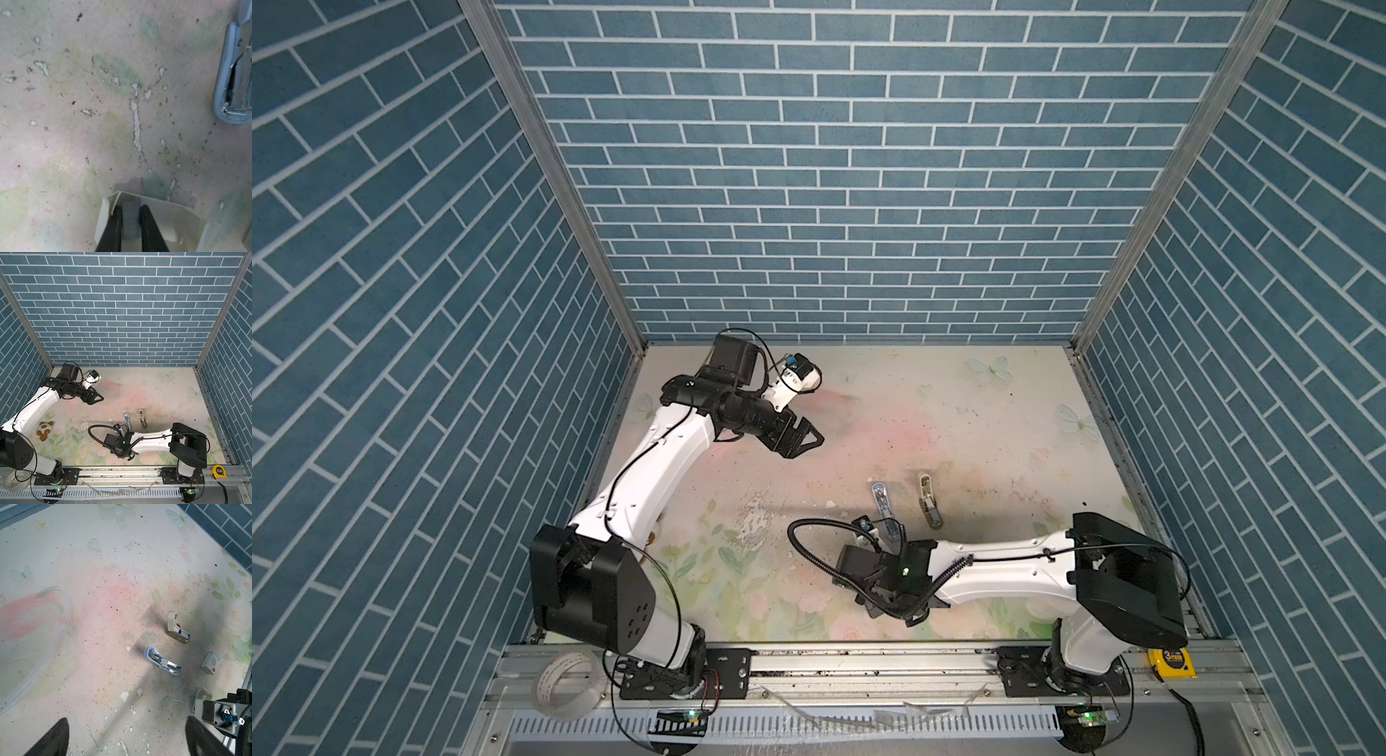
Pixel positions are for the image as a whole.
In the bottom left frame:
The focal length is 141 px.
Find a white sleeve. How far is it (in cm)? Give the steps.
Position in the image: (211, 662)
Endpoints: (206, 672), (217, 653)
Size in pixels = sqrt((217 - 206)**2 + (672 - 653)**2) = 22 px
Real size ~ 5.8 cm
Depth = focal length * real size / size in pixels = 141 * 5.8 / 22 = 37.2 cm
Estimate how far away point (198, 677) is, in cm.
36.5
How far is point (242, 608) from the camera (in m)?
0.477
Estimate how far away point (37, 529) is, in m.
0.362
